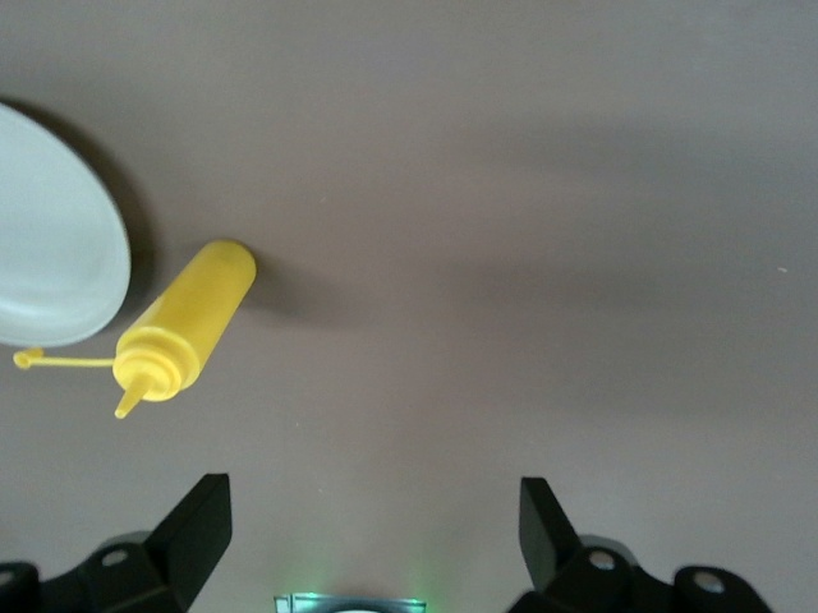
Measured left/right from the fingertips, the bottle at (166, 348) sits 12 cm to the left.
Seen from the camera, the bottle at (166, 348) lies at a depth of 27 cm.
